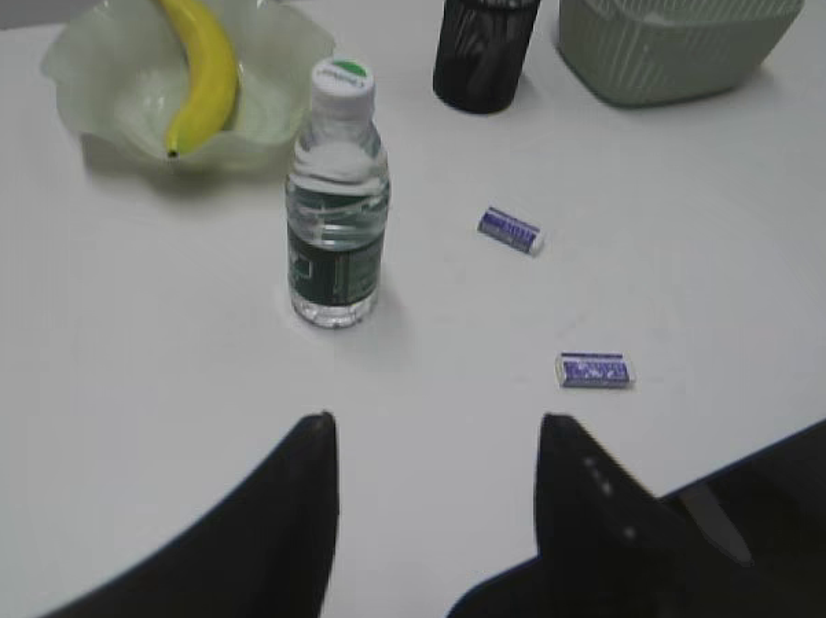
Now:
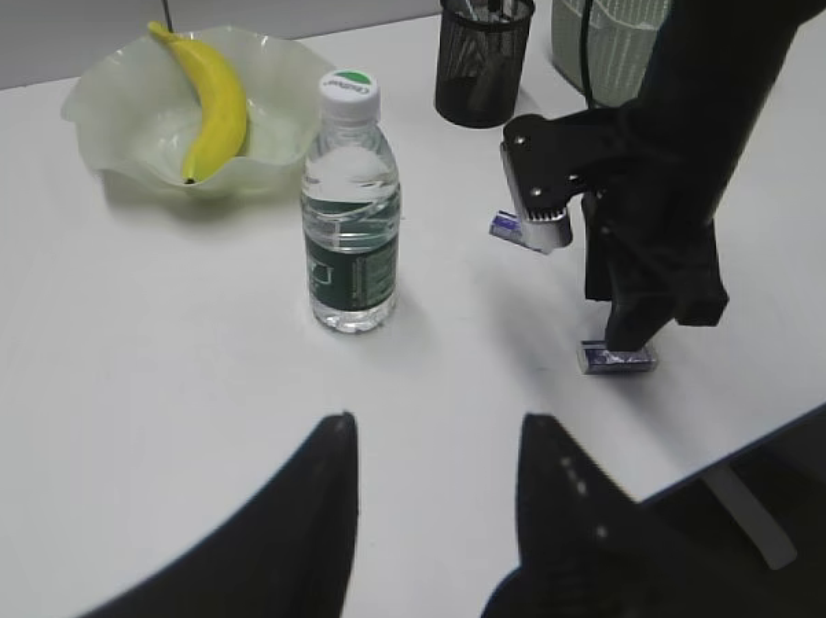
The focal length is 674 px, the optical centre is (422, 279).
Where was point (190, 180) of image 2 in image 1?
[173, 152]
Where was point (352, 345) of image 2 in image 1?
[330, 341]
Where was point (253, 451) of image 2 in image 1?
[221, 445]
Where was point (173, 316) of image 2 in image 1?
[147, 296]
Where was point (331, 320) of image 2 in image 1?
[309, 313]
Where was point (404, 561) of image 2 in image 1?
[367, 570]
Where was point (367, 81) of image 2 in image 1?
[363, 74]
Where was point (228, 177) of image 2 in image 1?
[213, 152]
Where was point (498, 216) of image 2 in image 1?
[488, 212]
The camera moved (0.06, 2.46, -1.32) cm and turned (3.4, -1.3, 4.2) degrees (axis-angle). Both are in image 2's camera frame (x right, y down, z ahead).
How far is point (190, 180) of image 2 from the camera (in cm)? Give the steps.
Same point in image 1: (173, 152)
Lens distortion: small
With the camera's turn undone = (173, 152) rotated by (-3.4, 1.3, -4.2) degrees = (185, 211)
Shift in y = 211 - 180 = 31 px
Pixels from centre = 211 - 279 = -68 px
Depth = (focal length * move down - pixels from centre * move ahead) / shift = (674 * 2.46 - (-68) * (-1.32)) / 31 = (1658.04 - 89.76) / 31 = 1568.28 / 31 = 50.6 cm
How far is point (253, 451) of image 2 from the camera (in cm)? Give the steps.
Same point in image 1: (221, 445)
Lens distortion: small
With the camera's turn undone = (221, 445) rotated by (-3.4, 1.3, -4.2) degrees = (249, 501)
Shift in y = 501 - 451 = 50 px
Pixels from centre = 501 - 279 = 222 px
Depth = (focal length * move down - pixels from centre * move ahead) / shift = (674 * 2.46 - 222 * (-1.32)) / 50 = (1658.04 - (-293.04)) / 50 = 1951.08 / 50 = 39.0 cm
